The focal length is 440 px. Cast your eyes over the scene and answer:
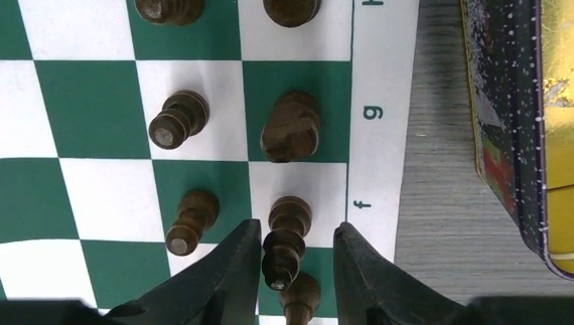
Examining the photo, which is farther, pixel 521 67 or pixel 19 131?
pixel 19 131

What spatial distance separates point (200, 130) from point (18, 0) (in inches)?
2.87

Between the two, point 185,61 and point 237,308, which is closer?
point 237,308

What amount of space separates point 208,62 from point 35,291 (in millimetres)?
134

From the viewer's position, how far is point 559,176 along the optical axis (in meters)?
0.15

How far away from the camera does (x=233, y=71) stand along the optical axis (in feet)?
0.50

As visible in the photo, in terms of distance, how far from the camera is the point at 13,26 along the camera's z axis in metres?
0.15

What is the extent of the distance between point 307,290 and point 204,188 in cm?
5.9

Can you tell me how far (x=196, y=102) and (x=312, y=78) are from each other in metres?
0.04

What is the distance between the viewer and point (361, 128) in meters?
0.15

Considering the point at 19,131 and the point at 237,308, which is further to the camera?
the point at 19,131

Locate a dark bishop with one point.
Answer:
(285,236)

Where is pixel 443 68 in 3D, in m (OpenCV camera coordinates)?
(0.053, -0.032, 0.146)

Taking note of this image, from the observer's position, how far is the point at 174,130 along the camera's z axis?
0.14 metres

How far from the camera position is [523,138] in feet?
0.34

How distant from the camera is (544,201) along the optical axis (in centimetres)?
10.3

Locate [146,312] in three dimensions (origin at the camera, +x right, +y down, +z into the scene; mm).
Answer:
(-23, 24, 70)

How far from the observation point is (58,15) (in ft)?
0.49
